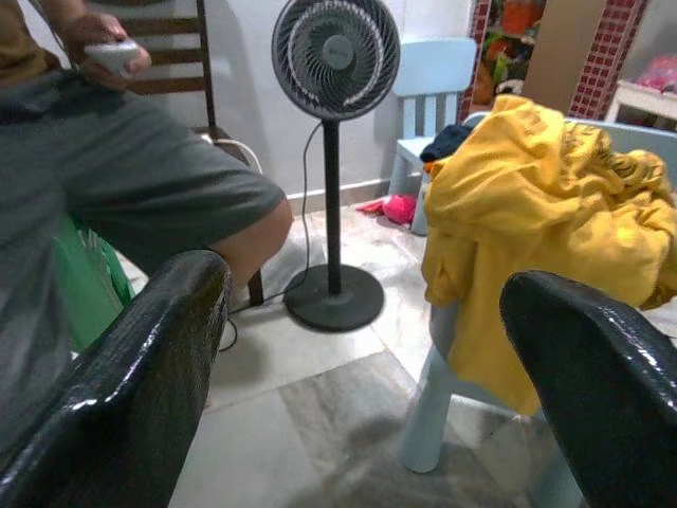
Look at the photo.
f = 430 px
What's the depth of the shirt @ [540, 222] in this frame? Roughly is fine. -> ~474 millimeters.
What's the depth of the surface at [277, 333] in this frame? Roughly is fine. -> ~1228 millimeters.
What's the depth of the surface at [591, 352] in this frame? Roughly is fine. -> ~71 millimeters.
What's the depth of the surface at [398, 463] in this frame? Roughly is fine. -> ~914 millimeters.
